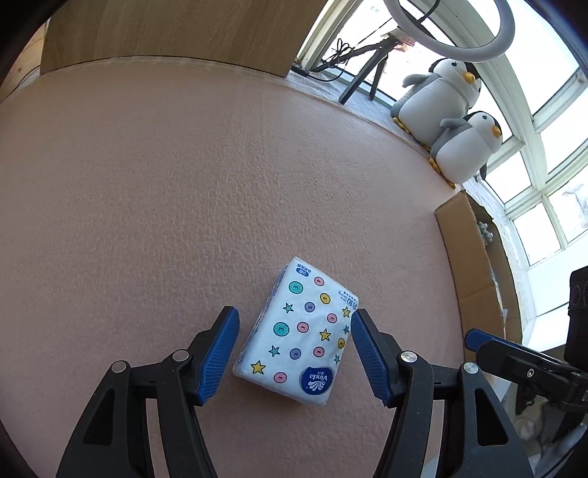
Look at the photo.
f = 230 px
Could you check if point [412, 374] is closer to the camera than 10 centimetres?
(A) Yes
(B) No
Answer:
(A) Yes
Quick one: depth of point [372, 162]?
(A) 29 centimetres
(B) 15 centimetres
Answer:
(A) 29 centimetres
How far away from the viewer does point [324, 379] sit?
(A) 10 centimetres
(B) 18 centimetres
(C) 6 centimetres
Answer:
(A) 10 centimetres
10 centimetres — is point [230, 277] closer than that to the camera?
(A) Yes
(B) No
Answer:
(B) No
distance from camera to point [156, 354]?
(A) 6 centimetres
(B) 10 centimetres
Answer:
(B) 10 centimetres
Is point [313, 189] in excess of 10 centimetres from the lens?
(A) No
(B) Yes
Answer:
(B) Yes
